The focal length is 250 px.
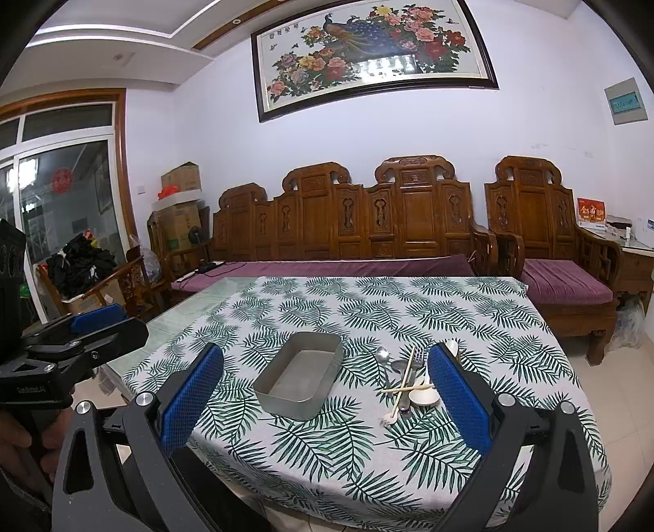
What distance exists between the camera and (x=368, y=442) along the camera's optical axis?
1.080 ft

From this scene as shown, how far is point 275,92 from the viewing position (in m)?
1.593

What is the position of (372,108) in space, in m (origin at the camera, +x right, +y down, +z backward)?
(0.317, -1.138, -1.416)

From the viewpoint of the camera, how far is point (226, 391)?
1.565 ft

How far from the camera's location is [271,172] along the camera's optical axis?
1865 mm

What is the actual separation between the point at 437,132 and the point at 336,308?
4.406 ft

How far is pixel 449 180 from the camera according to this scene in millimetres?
1366

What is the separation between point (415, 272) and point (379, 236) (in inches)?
16.51

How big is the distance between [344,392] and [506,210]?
1496 mm

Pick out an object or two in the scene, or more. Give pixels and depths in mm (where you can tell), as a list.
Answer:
- armchair (548,246)
- empty grey metal tray (301,375): 510 mm

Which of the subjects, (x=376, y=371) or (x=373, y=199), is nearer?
(x=376, y=371)

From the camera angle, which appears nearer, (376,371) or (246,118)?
(376,371)

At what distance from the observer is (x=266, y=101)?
64.72 inches

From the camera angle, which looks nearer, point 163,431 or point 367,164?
point 163,431

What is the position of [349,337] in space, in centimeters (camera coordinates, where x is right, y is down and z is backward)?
(6.1, 15.5, -62.6)

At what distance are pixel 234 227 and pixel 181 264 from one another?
562 mm

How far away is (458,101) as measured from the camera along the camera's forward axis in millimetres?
1176

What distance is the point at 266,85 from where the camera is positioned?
1588 mm
